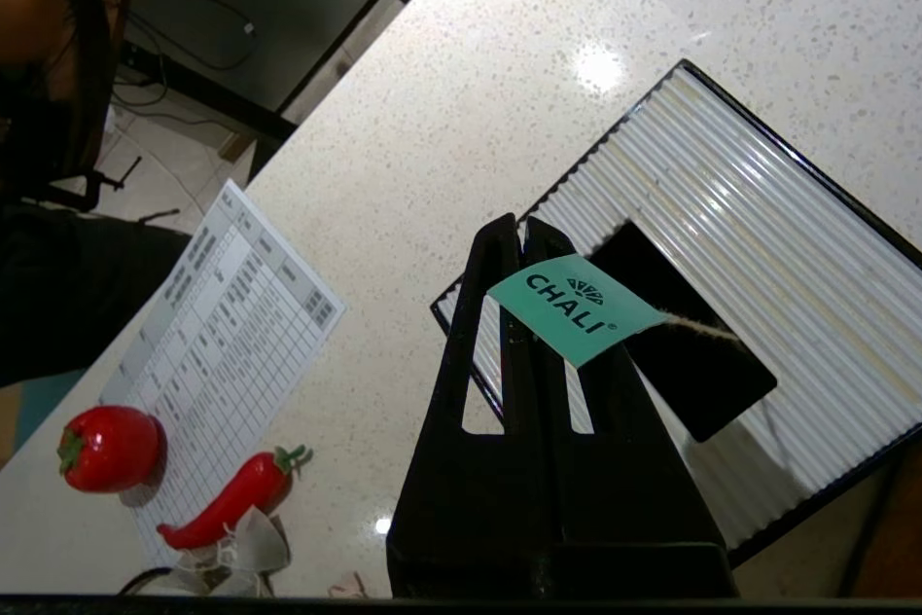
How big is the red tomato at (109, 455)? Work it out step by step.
Actual size ≈ 7.1 cm
Endpoints: (109, 406), (109, 491)
Size in pixels = 491 − 406 = 85 px
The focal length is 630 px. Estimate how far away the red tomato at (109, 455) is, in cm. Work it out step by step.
Distance = focal length × actual size / size in pixels = 630 × 7.1 / 85 = 52.6 cm
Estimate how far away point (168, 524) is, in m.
0.55
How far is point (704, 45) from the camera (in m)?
0.37
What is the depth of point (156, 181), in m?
2.11
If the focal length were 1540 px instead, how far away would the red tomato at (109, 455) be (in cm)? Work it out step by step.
Distance = focal length × actual size / size in pixels = 1540 × 7.1 / 85 = 128.6 cm
